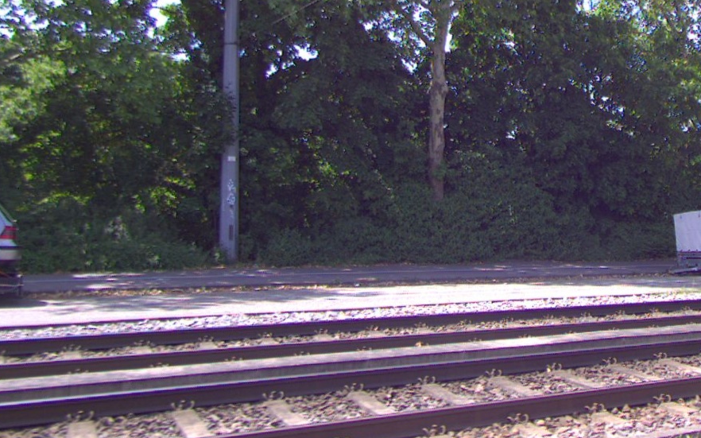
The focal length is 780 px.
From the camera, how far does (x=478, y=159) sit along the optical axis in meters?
24.9

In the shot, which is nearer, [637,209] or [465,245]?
[465,245]

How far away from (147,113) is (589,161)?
50.1ft

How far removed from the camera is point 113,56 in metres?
20.1

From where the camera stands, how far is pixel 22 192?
2257cm

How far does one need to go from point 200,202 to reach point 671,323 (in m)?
16.5

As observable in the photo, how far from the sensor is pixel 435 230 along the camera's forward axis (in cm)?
2358

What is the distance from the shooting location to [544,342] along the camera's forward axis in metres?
8.02

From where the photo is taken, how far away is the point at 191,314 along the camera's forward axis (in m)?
10.4

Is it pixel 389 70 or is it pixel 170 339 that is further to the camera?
pixel 389 70

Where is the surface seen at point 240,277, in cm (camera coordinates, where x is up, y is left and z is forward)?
(-125, 232, 1806)

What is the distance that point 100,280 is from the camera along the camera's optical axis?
17.2 metres

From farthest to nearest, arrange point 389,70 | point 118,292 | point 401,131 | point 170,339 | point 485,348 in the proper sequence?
point 401,131 > point 389,70 > point 118,292 > point 170,339 > point 485,348

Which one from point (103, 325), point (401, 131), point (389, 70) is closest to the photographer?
point (103, 325)

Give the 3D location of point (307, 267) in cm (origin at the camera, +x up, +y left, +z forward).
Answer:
(-115, 98, 2014)

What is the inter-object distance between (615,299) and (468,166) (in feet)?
44.7

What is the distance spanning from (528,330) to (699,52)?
2015 centimetres

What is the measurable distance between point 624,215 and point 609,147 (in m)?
5.25

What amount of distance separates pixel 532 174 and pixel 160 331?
60.7ft

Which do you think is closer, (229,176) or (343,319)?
(343,319)

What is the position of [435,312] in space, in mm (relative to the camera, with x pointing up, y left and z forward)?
(-1192, -1134, 10411)

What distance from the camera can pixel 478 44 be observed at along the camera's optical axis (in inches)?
1086

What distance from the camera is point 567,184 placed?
26.1 m
